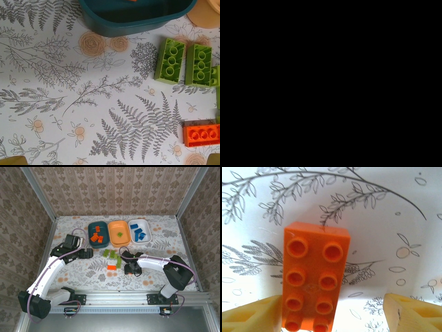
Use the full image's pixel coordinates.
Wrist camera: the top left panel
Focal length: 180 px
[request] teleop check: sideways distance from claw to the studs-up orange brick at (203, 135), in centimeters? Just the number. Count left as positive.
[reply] -14.1
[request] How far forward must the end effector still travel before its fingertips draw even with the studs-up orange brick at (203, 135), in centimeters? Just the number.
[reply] 16.2
